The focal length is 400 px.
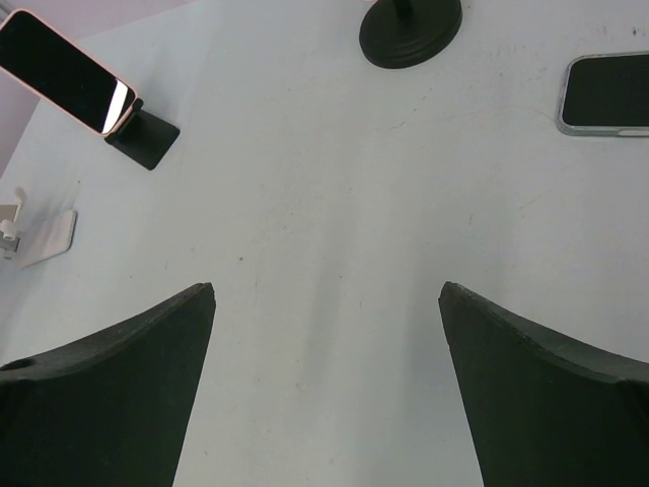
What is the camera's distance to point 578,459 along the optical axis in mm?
70

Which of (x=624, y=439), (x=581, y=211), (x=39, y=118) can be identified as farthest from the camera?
(x=39, y=118)

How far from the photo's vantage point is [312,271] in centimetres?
37.2

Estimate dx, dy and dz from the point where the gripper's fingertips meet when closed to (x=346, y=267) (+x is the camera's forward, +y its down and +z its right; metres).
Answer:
(0.210, 0.002, 0.017)

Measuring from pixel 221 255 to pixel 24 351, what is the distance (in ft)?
1.014

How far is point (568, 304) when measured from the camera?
27.7 cm

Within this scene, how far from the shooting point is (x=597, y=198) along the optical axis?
295 mm

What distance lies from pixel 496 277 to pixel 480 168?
0.099 m

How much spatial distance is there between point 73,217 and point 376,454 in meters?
0.524

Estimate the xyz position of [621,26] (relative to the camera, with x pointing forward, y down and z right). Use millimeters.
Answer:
(337, -189, 250)

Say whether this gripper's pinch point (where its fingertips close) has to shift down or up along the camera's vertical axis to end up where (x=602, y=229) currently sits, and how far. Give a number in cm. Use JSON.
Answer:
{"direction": "up", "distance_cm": 2.9}

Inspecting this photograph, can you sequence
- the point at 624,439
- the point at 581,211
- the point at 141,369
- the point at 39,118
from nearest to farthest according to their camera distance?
the point at 624,439 < the point at 141,369 < the point at 581,211 < the point at 39,118

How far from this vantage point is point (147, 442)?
97 millimetres

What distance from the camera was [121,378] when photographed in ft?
0.278

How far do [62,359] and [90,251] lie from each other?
515mm

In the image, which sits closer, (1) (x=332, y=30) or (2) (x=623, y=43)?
(2) (x=623, y=43)

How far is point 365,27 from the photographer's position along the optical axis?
446mm

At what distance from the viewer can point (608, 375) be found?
0.214 ft

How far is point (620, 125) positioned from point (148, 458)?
36.6cm

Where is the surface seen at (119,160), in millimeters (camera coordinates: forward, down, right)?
(572, -125, -305)

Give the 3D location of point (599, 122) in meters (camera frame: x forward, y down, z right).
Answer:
(0.308, -0.098, 0.212)

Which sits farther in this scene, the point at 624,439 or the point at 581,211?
the point at 581,211

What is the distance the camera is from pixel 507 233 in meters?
0.313

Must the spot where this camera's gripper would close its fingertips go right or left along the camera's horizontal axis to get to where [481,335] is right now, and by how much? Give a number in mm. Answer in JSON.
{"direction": "right", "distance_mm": 44}

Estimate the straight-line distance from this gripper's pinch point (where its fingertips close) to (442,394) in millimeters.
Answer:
187

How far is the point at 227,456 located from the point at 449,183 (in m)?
0.306

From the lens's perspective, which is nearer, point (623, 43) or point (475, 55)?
point (623, 43)
